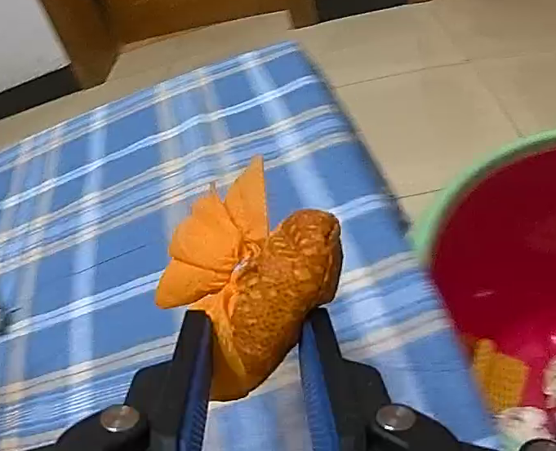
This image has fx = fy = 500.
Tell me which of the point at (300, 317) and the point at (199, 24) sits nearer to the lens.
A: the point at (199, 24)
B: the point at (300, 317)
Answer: B: the point at (300, 317)
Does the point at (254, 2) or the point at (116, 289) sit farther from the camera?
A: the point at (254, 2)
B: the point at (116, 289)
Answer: A: the point at (254, 2)
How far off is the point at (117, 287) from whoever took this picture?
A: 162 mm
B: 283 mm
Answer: B: 283 mm
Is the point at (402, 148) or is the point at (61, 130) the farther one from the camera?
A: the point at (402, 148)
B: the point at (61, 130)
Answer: A: the point at (402, 148)
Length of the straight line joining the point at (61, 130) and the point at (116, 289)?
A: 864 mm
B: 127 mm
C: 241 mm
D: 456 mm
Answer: C: 241 mm
